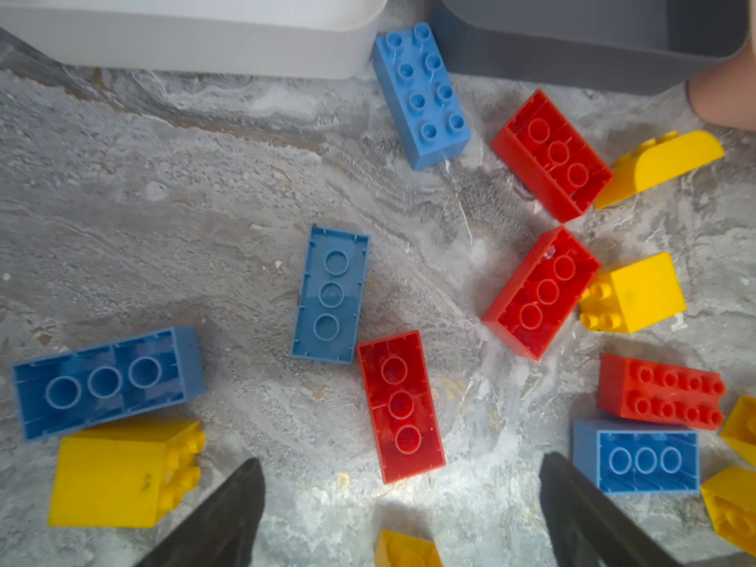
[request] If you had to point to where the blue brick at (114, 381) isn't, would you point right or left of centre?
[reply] right
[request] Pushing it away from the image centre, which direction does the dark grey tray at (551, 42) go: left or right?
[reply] right
